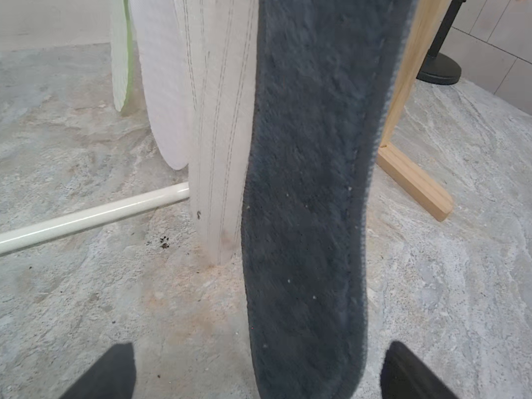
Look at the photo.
Q: How far to go forward till I'm level with the dark blue-grey insole at [316, 163]?
[A] 2.7 inches
[B] 5.6 inches
[C] 0.6 inches
[D] 1.3 inches
A: D
Q: State the lateral offset of the dark blue-grey insole at [316, 163] with respect to the gripper tips.
A: Right 0.7 inches.
Q: Sideways distance, fingertips to the low white rod at [43, 228]?
[A] right 6.0 inches
[B] left 6.0 inches
A: B
Q: How much further along its pointing direction must the tool tip go to reach the level of the low white rod at [43, 228]?
[A] 9.1 inches
[B] 5.1 inches
A: B
